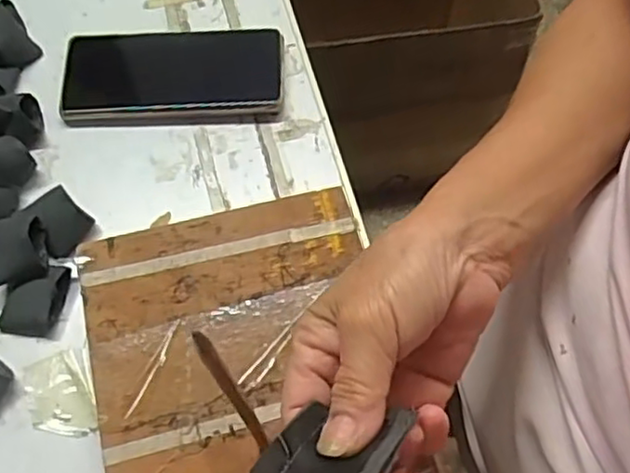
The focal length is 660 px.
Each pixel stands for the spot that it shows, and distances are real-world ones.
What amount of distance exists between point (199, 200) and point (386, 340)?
9.43 inches

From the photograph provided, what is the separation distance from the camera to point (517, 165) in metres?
0.30

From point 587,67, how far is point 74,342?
13.02 inches

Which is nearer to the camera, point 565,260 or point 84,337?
point 565,260

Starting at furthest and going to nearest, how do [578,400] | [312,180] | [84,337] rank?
[312,180]
[84,337]
[578,400]

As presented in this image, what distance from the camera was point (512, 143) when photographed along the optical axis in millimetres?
311

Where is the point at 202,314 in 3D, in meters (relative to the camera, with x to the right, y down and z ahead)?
(-0.070, 0.048, 0.409)

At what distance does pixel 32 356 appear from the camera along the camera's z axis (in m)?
0.41

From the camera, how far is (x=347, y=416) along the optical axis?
255mm

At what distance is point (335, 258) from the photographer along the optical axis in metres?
0.43

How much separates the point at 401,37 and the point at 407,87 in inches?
3.92

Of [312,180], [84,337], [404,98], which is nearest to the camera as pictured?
[84,337]

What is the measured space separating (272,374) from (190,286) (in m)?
0.08

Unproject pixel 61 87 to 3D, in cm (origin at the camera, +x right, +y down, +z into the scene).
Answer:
(-19.0, -11.2, 49.6)

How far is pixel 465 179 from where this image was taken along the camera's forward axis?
298mm

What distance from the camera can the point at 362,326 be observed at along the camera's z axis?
0.26 metres

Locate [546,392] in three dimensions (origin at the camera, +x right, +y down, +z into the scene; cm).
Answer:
(11.9, 8.0, 34.0)

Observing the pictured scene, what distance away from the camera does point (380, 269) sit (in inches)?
10.67

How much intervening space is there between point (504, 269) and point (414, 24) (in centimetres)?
114.8

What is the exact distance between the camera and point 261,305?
413 millimetres

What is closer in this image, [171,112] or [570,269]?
[570,269]

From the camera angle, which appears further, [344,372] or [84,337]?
[84,337]

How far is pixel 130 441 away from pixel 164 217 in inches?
5.91
